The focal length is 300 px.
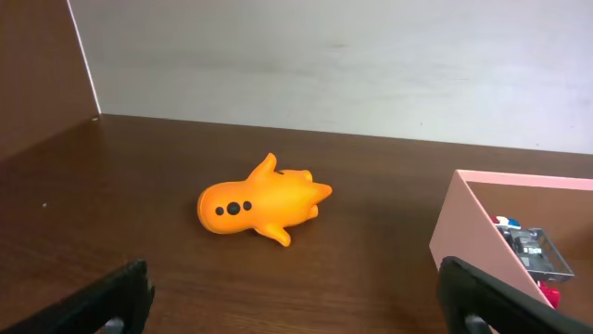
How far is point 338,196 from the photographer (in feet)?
1.39

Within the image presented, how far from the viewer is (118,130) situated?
60.4cm

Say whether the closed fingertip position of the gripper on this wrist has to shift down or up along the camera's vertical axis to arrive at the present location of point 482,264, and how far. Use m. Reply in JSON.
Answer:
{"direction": "down", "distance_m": 0.043}

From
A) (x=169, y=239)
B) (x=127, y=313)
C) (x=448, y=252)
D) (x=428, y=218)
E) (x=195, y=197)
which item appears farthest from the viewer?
(x=195, y=197)

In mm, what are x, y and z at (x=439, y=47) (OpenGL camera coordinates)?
(245, 207, -516)

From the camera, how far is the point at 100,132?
1.945 ft

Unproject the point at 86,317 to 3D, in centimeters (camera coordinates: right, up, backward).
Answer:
(-4.7, -3.4, -6.7)

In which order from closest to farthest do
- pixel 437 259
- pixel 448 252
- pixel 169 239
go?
pixel 448 252
pixel 437 259
pixel 169 239

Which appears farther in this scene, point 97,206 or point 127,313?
point 97,206

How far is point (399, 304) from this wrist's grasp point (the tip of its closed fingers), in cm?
22.2

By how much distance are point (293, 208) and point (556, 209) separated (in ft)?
0.88

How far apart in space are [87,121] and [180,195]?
1.281 feet

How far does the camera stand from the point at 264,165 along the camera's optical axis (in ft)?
1.12

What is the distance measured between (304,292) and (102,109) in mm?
650

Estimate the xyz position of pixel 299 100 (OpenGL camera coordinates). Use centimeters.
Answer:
(0.4, 13.3, -59.8)

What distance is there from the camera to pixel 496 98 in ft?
1.78

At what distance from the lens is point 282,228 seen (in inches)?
13.41

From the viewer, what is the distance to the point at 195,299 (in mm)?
273

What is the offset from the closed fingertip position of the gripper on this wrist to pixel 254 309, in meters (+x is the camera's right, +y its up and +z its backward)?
(-0.038, -0.092, -0.171)

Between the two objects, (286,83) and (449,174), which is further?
(286,83)

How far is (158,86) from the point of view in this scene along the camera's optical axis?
632 millimetres

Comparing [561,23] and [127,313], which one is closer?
[127,313]

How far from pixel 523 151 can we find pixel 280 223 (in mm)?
520

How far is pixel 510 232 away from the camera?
257 mm

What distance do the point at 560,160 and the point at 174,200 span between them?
660 mm

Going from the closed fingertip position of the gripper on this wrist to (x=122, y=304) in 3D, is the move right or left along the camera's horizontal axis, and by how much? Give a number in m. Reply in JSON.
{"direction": "left", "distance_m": 0.046}

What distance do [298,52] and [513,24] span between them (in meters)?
0.36
